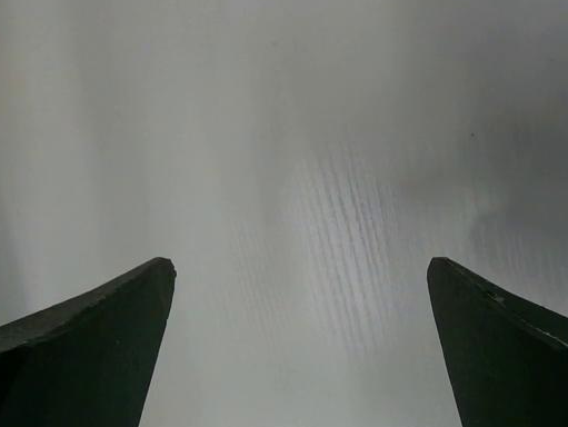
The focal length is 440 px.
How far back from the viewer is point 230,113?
23.3cm

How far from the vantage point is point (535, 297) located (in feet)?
0.516

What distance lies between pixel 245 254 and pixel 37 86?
9.40 inches

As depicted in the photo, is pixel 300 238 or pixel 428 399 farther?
pixel 300 238

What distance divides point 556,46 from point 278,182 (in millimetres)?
132

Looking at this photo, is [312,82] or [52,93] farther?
[52,93]

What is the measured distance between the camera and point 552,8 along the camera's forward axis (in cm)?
13.6

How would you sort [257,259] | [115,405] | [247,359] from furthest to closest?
[247,359], [257,259], [115,405]

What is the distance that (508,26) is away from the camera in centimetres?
14.5

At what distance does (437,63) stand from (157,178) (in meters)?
0.187

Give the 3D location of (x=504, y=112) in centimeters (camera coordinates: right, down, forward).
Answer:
(8.0, -3.6, 15.2)

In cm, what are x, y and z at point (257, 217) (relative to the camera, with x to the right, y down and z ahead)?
(-1.4, 0.2, 23.5)

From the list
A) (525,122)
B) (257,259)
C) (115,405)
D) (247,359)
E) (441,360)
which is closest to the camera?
(115,405)

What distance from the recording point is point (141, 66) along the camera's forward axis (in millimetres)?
270

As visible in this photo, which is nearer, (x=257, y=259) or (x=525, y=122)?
(x=525, y=122)

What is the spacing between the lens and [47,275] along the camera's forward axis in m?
0.410

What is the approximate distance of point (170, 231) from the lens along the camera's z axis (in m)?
0.285

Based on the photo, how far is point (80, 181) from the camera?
0.341 metres

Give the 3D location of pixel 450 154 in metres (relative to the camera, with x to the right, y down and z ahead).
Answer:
(0.065, -0.023, 0.166)

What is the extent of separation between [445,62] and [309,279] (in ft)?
0.393

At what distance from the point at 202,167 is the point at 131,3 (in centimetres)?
11.0

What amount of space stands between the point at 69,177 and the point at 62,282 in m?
0.103

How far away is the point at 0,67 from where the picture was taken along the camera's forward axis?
1.264 feet
